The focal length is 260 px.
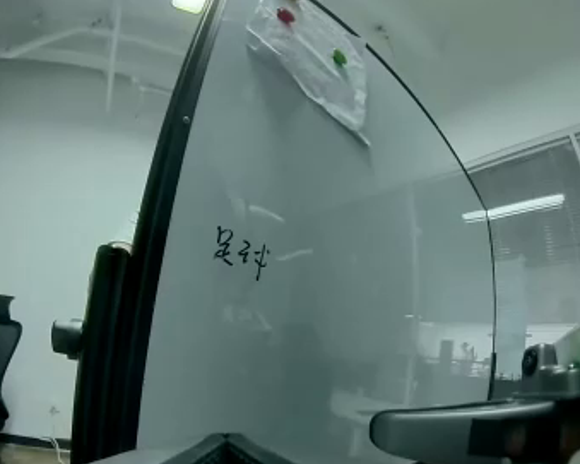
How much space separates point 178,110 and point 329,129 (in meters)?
0.18

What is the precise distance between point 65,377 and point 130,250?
2.06 metres

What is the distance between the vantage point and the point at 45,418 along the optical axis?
978 millimetres

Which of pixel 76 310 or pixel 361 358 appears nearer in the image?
pixel 361 358

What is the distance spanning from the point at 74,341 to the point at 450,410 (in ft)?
0.67

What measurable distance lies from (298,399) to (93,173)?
232.6 cm

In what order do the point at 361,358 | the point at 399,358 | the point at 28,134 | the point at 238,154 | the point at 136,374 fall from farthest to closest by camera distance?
the point at 28,134 → the point at 399,358 → the point at 361,358 → the point at 238,154 → the point at 136,374

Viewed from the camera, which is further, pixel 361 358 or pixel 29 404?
pixel 29 404

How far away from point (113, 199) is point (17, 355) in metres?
1.42

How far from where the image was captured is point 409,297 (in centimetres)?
36.5

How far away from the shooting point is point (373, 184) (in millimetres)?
355

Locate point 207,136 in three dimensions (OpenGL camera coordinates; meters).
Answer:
(-0.061, 0.078, -0.201)

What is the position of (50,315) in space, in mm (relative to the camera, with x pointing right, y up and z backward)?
(-1675, -494, -1262)

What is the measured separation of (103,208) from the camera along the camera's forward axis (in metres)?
1.75

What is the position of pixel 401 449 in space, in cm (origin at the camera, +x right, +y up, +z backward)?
(7.0, -11.4, -11.1)

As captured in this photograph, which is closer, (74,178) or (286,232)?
(286,232)

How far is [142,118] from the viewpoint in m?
2.19

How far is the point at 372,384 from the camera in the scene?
0.27 meters

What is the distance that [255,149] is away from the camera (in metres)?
0.23

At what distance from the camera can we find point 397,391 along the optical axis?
0.30m

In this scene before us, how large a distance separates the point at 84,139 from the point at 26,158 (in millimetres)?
507

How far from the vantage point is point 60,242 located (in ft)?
4.80

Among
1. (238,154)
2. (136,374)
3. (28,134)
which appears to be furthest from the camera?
(28,134)
